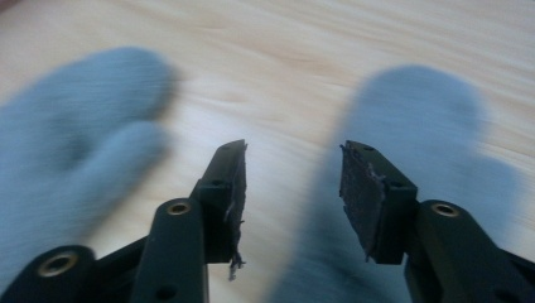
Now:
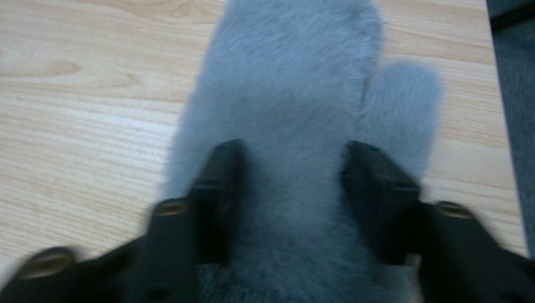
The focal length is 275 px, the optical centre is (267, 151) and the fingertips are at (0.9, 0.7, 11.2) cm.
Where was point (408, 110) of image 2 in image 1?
[496, 195]
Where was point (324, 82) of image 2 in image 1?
[433, 161]
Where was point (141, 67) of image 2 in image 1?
[290, 110]
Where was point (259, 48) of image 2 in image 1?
[385, 124]
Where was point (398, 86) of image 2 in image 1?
[491, 175]
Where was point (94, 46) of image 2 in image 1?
[258, 85]
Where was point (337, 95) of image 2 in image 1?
[443, 173]
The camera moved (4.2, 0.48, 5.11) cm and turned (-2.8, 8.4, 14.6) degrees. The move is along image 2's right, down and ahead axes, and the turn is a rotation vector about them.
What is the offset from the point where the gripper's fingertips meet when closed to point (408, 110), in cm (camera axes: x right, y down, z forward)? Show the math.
In image 1: (496, 195)
Lens distortion: small, but there's too little parallax to triangulate reliably
Depth ≈ 11.4 cm
Right of the camera = (x − centre x) × depth / focal length = (408 − 267) × 11.4 / 275 = 5.8 cm
Down from the camera = (y − centre y) × depth / focal length = (110 − 151) × 11.4 / 275 = -1.7 cm
From the fingertips = (right, down, depth) − fingertips = (5.8, -1.7, 11.4) − (0.9, 0.7, 11.2) = (4.9, -2.4, 0.2) cm
Between the fingers? no
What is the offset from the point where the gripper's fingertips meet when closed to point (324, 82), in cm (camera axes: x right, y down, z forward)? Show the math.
In image 1: (433, 161)
Lens distortion: small
Corrected for the turn = (433, 161) rotated by (2.8, -8.4, -14.6) degrees = (379, 113)
Shift in x = 379 − 324 = 55 px
Pixels from centre = 379 − 267 = 112 px
Depth = (focal length × move right − pixels from centre × move ahead) / shift = (275 × 4.2 − 112 × 5.11) / 55 = (1155 − 572.32) / 55 = 582.68 / 55 = 10.6 cm
Right of the camera = (x − centre x) × depth / focal length = (324 − 267) × 10.6 / 275 = 2.2 cm
Down from the camera = (y − centre y) × depth / focal length = (82 − 151) × 10.6 / 275 = -2.7 cm
From the fingertips = (right, down, depth) − fingertips = (2.2, -2.7, 10.6) − (0.9, 0.7, 11.2) = (1.3, -3.4, -0.6) cm
Between the fingers? no
